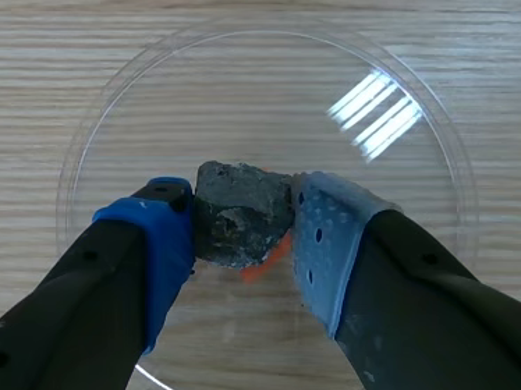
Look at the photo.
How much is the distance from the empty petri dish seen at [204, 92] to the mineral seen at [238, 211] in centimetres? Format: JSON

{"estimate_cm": 3.1}

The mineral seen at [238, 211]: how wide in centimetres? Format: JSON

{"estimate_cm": 2.5}

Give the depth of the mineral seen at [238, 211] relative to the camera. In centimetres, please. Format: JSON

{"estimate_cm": 13.6}

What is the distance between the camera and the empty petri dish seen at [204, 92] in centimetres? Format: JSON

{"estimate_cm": 13.8}

